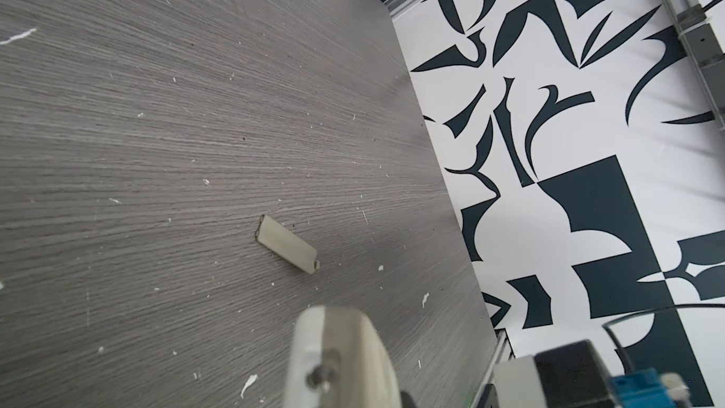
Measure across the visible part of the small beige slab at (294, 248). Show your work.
Real size ~ 6.0 cm
Endpoints: (259, 226), (318, 264)
Size in pixels = sqrt((318 - 259)**2 + (264 - 226)**2) = 70 px
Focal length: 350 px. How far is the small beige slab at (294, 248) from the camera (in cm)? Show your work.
Depth = focal length * real size / size in pixels = 350 * 6.0 / 70 = 30.0 cm
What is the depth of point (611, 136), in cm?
64.3
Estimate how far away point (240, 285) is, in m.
0.239
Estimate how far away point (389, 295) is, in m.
0.404
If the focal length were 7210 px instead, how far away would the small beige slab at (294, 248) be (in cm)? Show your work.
Depth = focal length * real size / size in pixels = 7210 * 6.0 / 70 = 618.0 cm
